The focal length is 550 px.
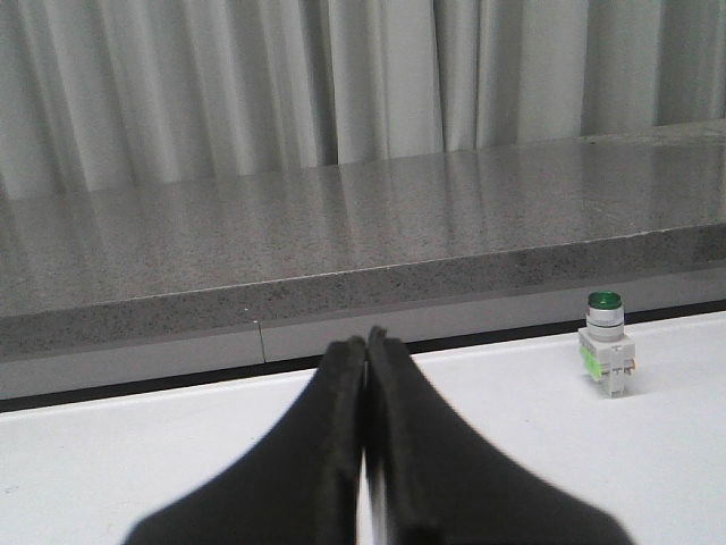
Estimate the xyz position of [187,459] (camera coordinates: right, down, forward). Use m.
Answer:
(-0.138, 0.165, 0.437)

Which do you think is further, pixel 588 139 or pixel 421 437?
pixel 588 139

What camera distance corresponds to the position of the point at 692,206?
0.580m

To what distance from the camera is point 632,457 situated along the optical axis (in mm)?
384

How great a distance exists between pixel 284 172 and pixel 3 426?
2.280ft

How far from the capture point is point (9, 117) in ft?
3.442

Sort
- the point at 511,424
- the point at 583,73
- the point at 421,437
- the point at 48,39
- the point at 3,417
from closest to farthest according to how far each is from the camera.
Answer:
the point at 421,437, the point at 511,424, the point at 3,417, the point at 48,39, the point at 583,73

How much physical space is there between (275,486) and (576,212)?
59.8 cm

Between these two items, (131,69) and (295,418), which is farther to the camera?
(131,69)

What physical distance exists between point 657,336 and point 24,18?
113.7 centimetres

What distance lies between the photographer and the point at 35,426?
1.658 ft

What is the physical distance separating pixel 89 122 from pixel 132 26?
0.197 meters

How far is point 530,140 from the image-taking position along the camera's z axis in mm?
1183

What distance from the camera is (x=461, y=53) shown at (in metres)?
1.067

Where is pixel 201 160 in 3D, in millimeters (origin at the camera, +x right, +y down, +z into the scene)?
(-331, -176, 1137)

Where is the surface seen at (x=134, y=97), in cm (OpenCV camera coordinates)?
(-44.1, -28.9, 107.7)

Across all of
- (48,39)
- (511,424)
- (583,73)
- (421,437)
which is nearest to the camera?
(421,437)

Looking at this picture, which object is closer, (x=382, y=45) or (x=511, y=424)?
(x=511, y=424)

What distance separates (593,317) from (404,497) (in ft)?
1.371

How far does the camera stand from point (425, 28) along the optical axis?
104.7 cm

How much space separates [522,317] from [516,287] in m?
0.040

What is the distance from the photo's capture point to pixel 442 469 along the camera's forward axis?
0.071m

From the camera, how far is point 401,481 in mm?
70
